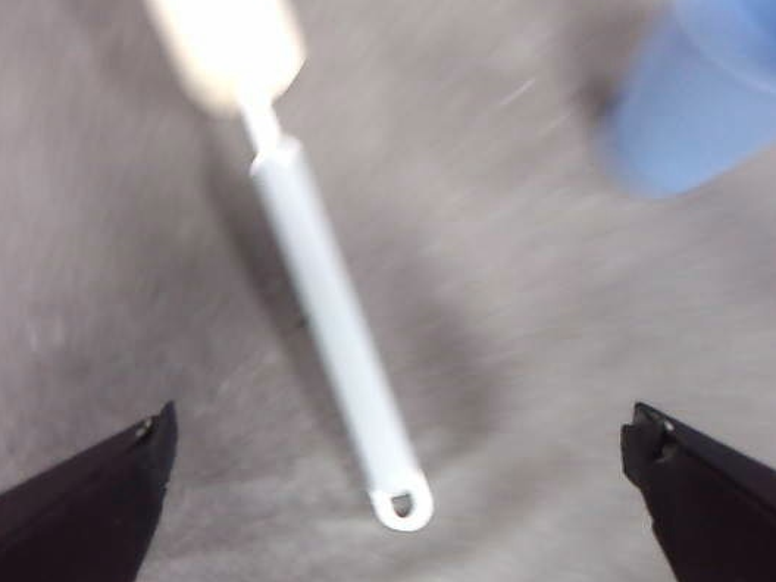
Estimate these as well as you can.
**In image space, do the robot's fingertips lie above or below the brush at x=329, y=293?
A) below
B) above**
A

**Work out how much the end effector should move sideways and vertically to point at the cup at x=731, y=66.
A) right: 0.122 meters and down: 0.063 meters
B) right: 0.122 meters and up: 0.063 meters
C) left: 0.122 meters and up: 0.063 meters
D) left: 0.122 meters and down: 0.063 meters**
B

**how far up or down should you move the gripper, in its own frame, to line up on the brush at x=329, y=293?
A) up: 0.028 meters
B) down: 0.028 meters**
B

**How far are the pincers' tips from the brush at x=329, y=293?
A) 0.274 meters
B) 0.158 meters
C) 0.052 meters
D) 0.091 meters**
B

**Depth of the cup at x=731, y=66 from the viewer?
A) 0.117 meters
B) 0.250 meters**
B

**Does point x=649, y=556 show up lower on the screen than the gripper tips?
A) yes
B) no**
A

